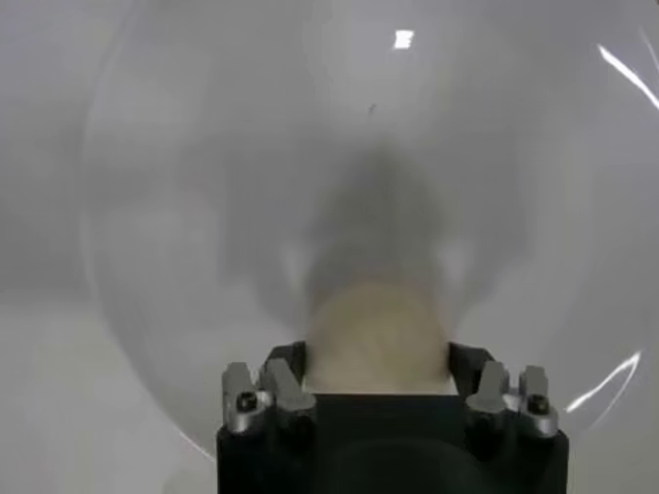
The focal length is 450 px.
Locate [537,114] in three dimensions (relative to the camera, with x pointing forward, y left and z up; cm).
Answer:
(24.4, -11.7, 7.4)

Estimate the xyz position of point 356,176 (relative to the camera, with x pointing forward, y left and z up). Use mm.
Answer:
(240, -15, 38)

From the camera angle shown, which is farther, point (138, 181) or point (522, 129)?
point (522, 129)

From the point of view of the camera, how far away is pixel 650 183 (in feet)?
0.802

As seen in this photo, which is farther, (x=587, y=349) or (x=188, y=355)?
(x=587, y=349)

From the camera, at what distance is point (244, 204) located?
23.5 cm

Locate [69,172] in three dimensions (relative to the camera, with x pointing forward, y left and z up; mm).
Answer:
(235, 133, 38)

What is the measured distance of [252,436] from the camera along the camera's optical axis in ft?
0.472

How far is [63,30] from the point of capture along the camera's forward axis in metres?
0.233

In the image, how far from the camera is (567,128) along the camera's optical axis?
0.245m

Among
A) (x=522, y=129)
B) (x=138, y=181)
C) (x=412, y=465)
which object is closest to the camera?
(x=412, y=465)

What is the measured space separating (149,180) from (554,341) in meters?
0.237

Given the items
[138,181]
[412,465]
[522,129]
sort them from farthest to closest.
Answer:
1. [522,129]
2. [138,181]
3. [412,465]

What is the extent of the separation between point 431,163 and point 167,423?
0.200 metres

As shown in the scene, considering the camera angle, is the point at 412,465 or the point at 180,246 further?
the point at 180,246

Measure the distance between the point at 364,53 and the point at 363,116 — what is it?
0.108 feet

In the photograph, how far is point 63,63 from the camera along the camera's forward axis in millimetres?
234

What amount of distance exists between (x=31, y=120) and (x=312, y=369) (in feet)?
0.626

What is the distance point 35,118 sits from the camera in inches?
9.19

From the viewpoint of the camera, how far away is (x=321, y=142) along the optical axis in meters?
0.238

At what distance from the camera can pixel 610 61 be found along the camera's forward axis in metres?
0.236

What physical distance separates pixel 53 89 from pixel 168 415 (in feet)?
0.571

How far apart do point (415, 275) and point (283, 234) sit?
0.075 meters
